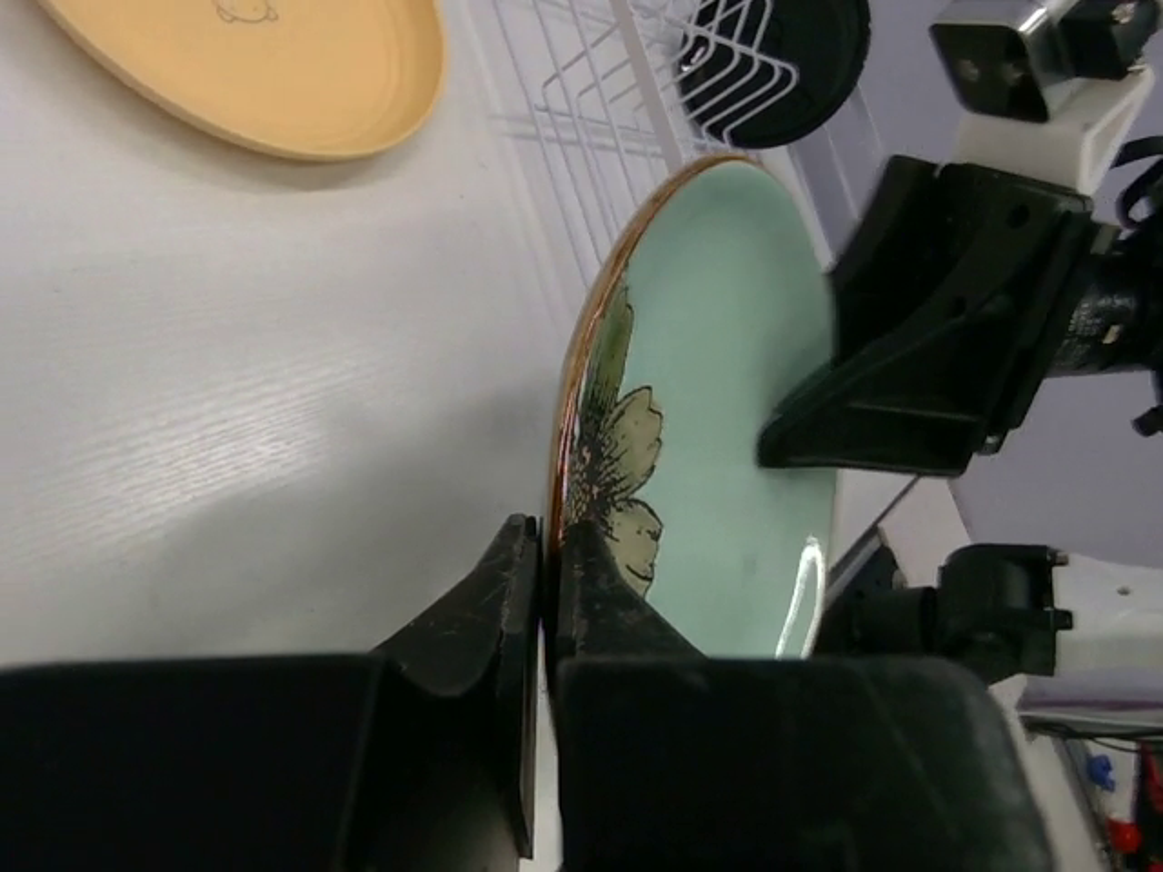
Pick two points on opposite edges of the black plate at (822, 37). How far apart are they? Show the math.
Real size ≈ 14.1 cm
Edge pixels: (678, 74), (860, 74)
Size in the image = 860 - 678 = 182 px
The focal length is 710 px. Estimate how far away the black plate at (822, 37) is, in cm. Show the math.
Depth = focal length × real size / size in the image = 710 × 14.1 / 182 = 55.0 cm
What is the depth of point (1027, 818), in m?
0.031
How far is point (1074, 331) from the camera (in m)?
0.255
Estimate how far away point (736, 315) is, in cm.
20.9
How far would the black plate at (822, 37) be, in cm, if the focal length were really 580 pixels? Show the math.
Depth = focal length × real size / size in the image = 580 × 14.1 / 182 = 44.9 cm
